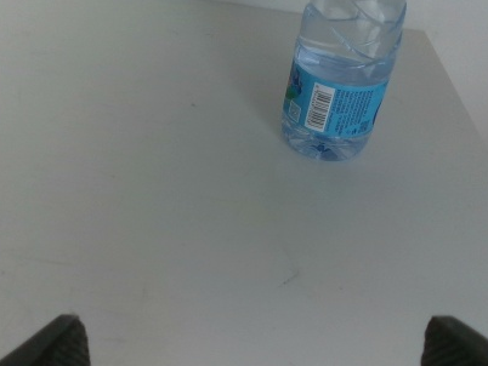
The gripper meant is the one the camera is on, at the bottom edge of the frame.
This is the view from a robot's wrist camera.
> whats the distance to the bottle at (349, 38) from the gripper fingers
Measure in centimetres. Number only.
26.4
